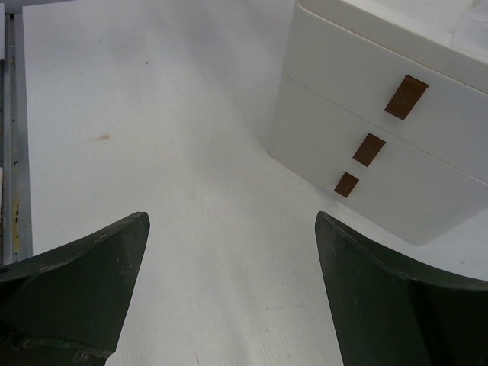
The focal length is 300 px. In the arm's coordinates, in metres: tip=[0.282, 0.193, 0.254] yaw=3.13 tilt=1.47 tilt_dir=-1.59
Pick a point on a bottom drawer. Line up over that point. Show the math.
Bottom drawer: pixel (385, 209)
Where the gripper would land: (219, 312)
Offset right in the picture ≈ 0.205 m
Offset up in the picture ≈ 0.120 m
Picture right, in the arm's axes = (cos(yaw), sin(yaw)) = (cos(3.13), sin(3.13)) = (-1.000, 0.012)
Picture up, in the arm's axes = (-sin(yaw), cos(yaw)) = (-0.012, -1.000)
Move = offset right · picture right + offset up · picture up = 0.205 · (-1.000, 0.012) + 0.120 · (-0.012, -1.000) = (-0.206, -0.118) m
Goal = tip + move = (0.282, 0.193) + (-0.206, -0.118) = (0.076, 0.075) m
Length of the move = √((-0.206)² + (-0.118)²) = 0.237 m
Lined up already (within 0.02 m)? 0.237 ≥ 0.02, so no
